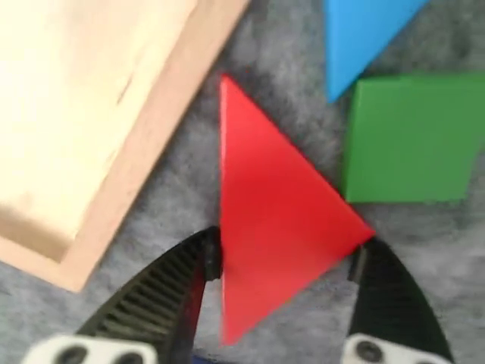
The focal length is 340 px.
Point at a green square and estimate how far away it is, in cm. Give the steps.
Position in the image: (413, 136)
Endpoints: (413, 74), (413, 202)
Apparent span = 202 - 74 = 128 px
Physical span ≈ 3.6 cm
Depth = focal length * physical span / apparent span = 340 * 3.6 / 128 = 9.6 cm
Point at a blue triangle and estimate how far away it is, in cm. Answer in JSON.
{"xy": [364, 39], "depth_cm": 8.1}
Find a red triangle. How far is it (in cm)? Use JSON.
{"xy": [280, 213], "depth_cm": 10.4}
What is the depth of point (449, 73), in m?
0.091
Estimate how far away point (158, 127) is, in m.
0.090
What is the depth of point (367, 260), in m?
0.104
